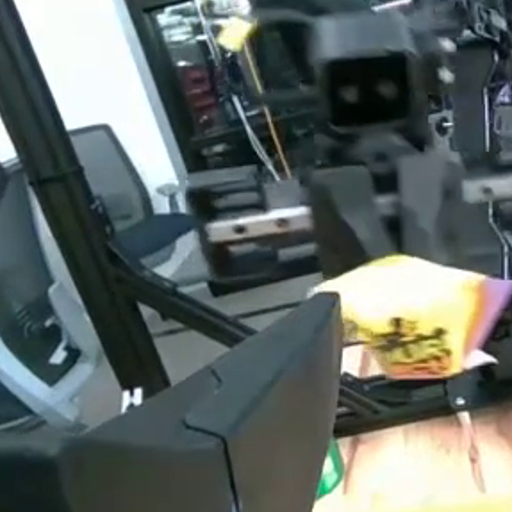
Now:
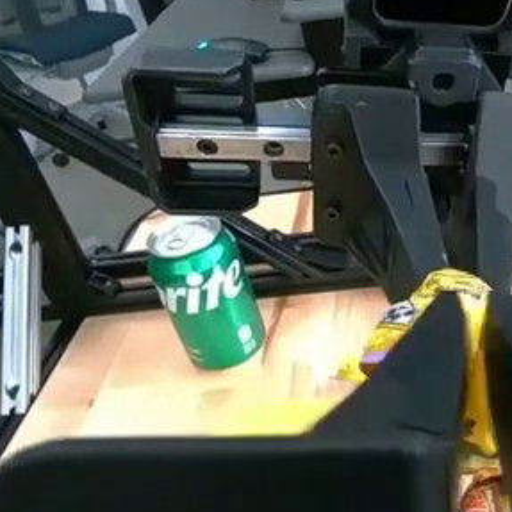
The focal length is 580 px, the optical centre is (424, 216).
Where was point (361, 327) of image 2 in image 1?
[427, 455]
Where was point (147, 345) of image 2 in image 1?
hidden
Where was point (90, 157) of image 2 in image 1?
[194, 323]
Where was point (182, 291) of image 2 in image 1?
hidden
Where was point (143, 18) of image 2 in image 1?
hidden
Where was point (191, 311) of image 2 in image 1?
hidden
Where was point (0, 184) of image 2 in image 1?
[122, 353]
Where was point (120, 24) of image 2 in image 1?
[182, 222]
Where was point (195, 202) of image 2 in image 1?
moved
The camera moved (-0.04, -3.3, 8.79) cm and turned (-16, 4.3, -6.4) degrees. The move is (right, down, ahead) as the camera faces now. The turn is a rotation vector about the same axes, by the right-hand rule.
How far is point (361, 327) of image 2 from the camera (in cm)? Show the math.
Match in image 1: (427, 455)
Lens distortion: small
With the camera's turn undone = (427, 455) rotated by (16, -4.3, 6.4) degrees = (368, 278)
Parallax in y = 278 - 327 = -49 px
Pixels from centre = 278 - 216 = 62 px
Depth = (focal length · move down - pixels from centre · move ahead) / parallax = (580 · (-3.3) - 62 · 8.79) / (-49) = (-1914 - 544.98) / (-49) = -2458.98 / (-49) = 50.2 cm
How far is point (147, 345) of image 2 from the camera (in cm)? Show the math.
Match in image 1: hidden, so can't triangulate
Depth ≈ 50.7 cm
